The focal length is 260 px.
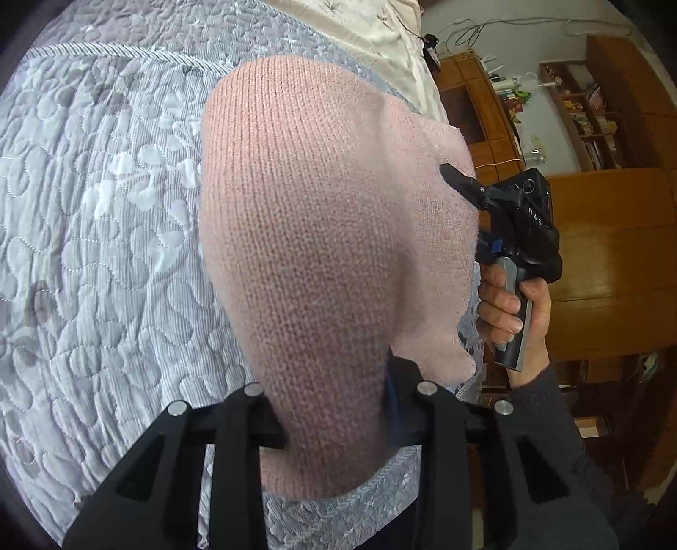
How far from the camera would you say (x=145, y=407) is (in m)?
0.10

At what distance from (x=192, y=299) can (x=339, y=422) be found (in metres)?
0.11

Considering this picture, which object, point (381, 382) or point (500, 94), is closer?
point (381, 382)

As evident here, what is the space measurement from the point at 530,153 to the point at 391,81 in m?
2.00

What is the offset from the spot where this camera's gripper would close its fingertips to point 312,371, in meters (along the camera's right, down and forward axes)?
(-0.008, -0.005, -0.052)

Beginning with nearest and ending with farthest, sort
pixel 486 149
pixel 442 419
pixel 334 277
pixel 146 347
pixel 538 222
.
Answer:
pixel 442 419
pixel 334 277
pixel 146 347
pixel 538 222
pixel 486 149

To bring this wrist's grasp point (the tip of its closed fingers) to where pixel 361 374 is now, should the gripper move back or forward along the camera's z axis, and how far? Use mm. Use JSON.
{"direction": "back", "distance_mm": 47}

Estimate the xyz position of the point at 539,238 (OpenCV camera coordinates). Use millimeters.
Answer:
(184, -36, 186)

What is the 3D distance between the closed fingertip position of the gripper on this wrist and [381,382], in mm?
45

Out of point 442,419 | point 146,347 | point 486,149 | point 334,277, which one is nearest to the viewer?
point 442,419

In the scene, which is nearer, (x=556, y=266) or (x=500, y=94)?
(x=556, y=266)

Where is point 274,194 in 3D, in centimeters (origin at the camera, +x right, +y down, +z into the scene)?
(-2.1, -2.7, 8.0)

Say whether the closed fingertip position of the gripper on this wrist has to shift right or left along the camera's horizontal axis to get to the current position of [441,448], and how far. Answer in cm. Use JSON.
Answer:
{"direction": "right", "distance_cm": 2.6}

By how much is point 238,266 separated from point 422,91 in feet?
2.30

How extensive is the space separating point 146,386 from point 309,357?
0.354 feet

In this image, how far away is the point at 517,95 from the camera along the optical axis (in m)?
1.47

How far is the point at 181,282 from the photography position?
0.13 meters

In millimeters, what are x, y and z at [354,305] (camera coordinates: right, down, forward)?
(5, 9, 85)

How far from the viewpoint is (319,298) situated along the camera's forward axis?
0.08 metres

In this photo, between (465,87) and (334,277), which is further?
(465,87)

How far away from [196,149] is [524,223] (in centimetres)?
27.0

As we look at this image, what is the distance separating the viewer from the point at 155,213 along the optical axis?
0.12 m

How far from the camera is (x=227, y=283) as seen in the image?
0.265 ft

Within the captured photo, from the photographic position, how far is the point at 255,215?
0.08 meters

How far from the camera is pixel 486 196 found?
18.5cm

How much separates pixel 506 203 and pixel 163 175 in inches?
10.17

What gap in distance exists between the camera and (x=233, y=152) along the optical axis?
0.263ft
